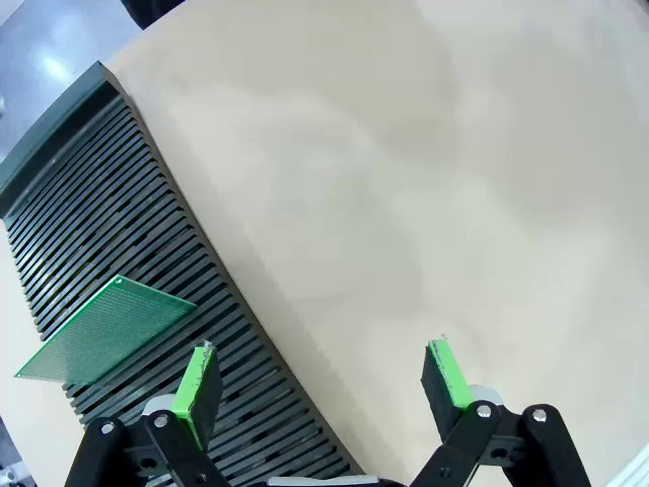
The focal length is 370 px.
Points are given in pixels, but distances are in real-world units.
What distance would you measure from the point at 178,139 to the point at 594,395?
39.1 cm

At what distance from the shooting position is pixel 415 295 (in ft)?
0.787

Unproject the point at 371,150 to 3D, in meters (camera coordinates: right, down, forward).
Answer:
(0.035, -0.071, 0.256)

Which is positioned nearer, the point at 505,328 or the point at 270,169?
the point at 505,328

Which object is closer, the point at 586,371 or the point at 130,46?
the point at 586,371

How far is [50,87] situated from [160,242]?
1911mm

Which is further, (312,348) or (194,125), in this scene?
(194,125)

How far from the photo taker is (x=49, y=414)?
243 mm

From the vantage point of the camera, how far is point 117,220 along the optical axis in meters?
0.244

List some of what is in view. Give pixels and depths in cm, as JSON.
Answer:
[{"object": "black ribbed rack", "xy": [113, 203], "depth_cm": 24.7}, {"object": "PCB", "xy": [106, 329], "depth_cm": 19.0}]

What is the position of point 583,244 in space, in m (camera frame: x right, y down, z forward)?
(0.198, -0.004, 0.231)

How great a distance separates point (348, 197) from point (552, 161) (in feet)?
0.538

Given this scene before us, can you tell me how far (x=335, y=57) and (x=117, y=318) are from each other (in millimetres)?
248

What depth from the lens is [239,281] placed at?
0.253 m

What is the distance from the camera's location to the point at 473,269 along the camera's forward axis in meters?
0.238

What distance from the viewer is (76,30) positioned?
1.413 metres

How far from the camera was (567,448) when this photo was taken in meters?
0.077

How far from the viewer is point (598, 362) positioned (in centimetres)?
21.7
